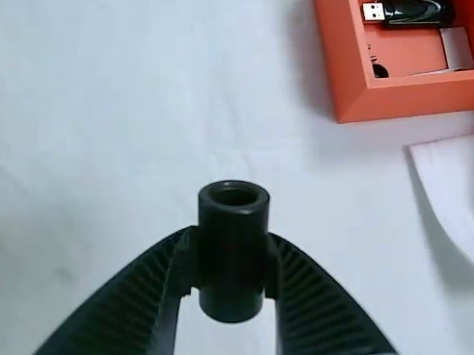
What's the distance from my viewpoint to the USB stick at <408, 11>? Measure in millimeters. approximately 271 mm
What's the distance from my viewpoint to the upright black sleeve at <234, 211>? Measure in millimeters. approximately 119 mm
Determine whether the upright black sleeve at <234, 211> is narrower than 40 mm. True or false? true
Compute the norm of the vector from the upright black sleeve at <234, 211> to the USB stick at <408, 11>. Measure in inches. approximately 8.5 in
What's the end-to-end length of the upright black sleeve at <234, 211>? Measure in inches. approximately 1.7 in
